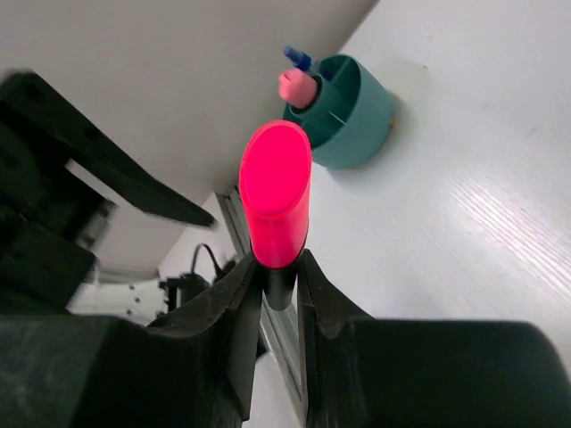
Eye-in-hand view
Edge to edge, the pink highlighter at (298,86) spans 2.1 inches.
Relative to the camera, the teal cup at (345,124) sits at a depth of 17.1 inches.
